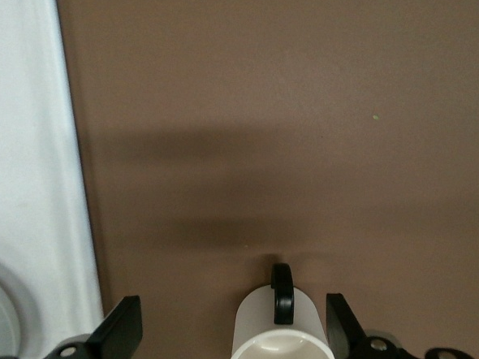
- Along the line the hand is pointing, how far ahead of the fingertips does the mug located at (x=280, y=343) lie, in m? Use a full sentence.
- The remaining forward travel before the fingers are even with the mug located at (x=280, y=343) is 0.159 meters.
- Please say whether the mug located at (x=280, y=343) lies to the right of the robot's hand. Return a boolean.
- True
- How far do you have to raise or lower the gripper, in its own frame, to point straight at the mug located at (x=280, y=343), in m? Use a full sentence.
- Relative to where the jaws point in the wrist view, the mug located at (x=280, y=343) is 0.130 meters down.
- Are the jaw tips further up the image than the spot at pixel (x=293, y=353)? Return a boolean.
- True.
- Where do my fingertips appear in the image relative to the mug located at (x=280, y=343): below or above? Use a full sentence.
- The fingertips appear above the mug located at (x=280, y=343) in the image.
